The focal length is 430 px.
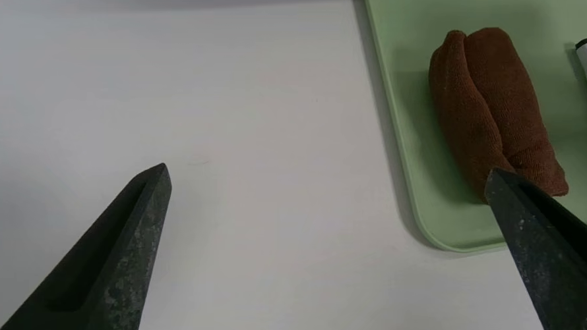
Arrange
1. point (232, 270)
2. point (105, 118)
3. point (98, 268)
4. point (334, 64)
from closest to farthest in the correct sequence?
1. point (98, 268)
2. point (232, 270)
3. point (105, 118)
4. point (334, 64)

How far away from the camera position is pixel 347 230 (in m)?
0.308

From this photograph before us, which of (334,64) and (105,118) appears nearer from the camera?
(105,118)

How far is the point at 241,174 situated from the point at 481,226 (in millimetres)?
186

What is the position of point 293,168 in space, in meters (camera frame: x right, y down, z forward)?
(0.000, 0.003, 0.318)

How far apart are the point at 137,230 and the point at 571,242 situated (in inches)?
3.83

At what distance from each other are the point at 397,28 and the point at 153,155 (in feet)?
0.742

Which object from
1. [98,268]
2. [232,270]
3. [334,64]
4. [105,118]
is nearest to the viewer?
[98,268]

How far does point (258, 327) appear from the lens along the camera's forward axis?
27.9cm

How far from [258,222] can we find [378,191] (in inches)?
3.69

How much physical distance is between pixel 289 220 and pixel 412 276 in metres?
0.099

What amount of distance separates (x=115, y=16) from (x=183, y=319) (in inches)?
9.31

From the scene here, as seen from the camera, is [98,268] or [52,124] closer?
[98,268]

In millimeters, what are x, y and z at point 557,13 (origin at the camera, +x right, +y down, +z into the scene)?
(244, -140, 397)

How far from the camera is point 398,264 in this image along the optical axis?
30.5cm

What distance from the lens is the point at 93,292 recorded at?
7.6 centimetres

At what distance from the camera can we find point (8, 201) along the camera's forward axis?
0.936 ft

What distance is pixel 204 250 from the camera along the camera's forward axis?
0.291m

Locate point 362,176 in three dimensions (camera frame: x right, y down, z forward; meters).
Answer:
(0.052, 0.009, 0.323)

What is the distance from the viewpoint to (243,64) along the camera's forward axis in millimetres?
340

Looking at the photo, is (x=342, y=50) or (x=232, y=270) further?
(x=342, y=50)

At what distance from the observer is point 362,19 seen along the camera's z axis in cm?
36.9

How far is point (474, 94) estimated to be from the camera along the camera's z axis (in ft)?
0.959
